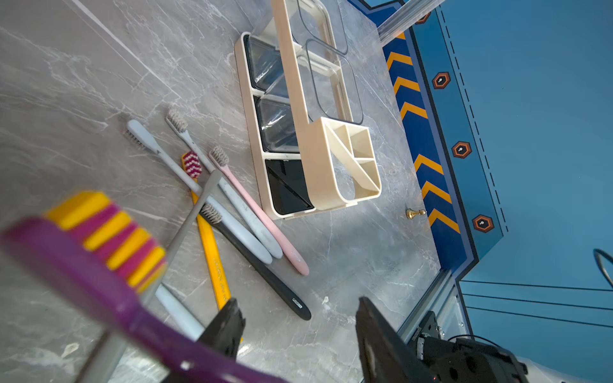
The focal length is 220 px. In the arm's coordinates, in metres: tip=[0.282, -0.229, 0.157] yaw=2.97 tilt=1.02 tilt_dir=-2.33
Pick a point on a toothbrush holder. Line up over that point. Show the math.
Toothbrush holder: at (318, 158)
Where the gripper would land: (194, 286)
Error right in the picture ≈ 0.055 m
Error up in the picture ≈ 0.100 m
Picture right, in the arm's axes = (cos(yaw), sin(yaw)) = (cos(2.97), sin(2.97)) = (-0.985, 0.171)
Picture up, in the arm's axes = (-sin(yaw), cos(yaw)) = (-0.171, -0.985)
Move = error right × picture right + error up × picture up = 0.055 × (-0.985, 0.171) + 0.100 × (-0.171, -0.985) = (-0.071, -0.089) m
New position = tip + move = (0.282, -0.229) + (-0.071, -0.089) = (0.211, -0.318) m
Distance to move = √((-0.071)² + (-0.089)²) = 0.114 m
Lined up already (within 0.02 m)? 0.114 ≥ 0.02, so no
